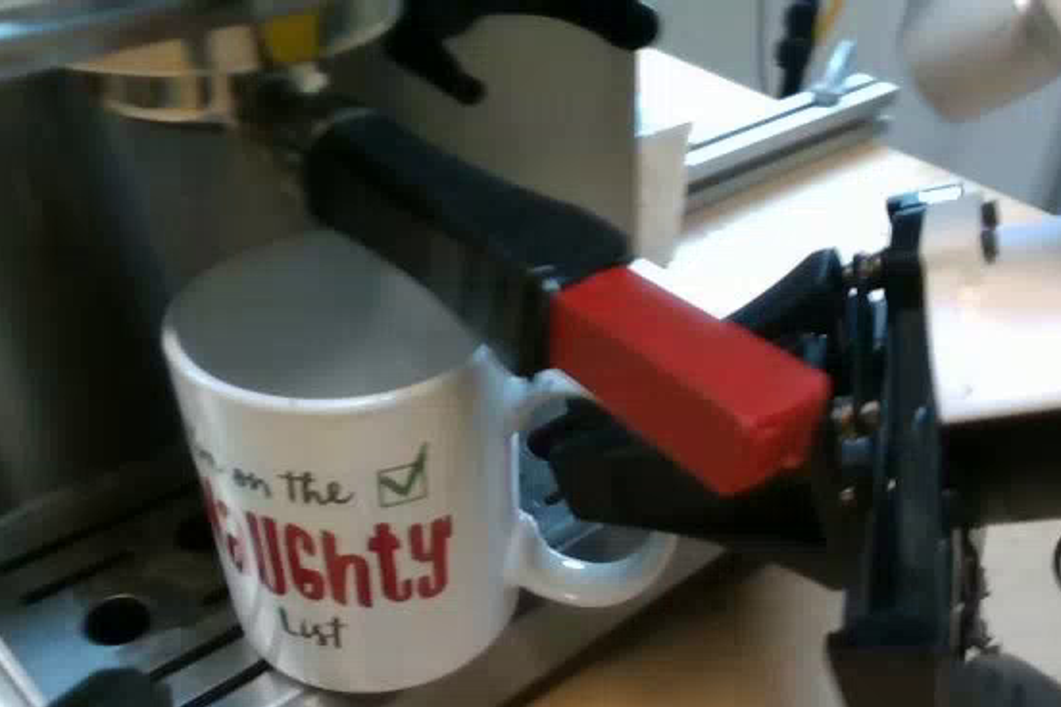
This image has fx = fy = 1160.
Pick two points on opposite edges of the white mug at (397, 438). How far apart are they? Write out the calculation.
Real size: about 12.0 cm
Opposite edges: (312, 233), (485, 648)
Size in the image = sqrt((485 - 312)^2 + (648 - 233)^2) = 450 px
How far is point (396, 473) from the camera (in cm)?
26.1
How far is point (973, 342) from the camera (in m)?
0.223
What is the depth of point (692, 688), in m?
0.389
